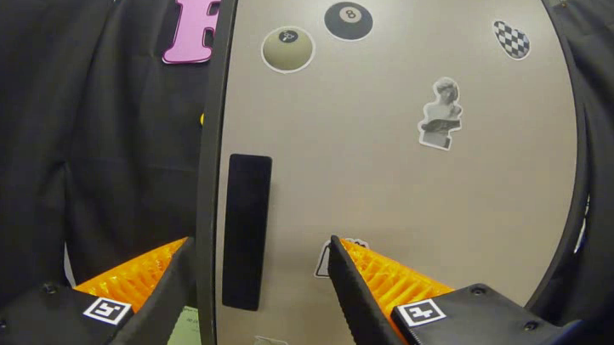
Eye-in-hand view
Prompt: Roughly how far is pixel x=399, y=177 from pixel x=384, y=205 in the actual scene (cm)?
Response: approximately 2.6 cm

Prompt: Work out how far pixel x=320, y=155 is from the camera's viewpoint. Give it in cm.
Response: approximately 20.8 cm

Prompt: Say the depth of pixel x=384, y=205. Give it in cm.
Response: approximately 20.4 cm

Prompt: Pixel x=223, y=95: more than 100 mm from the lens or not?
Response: yep

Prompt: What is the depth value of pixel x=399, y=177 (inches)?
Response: approximately 7.9 in

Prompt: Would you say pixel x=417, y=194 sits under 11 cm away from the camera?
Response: nope

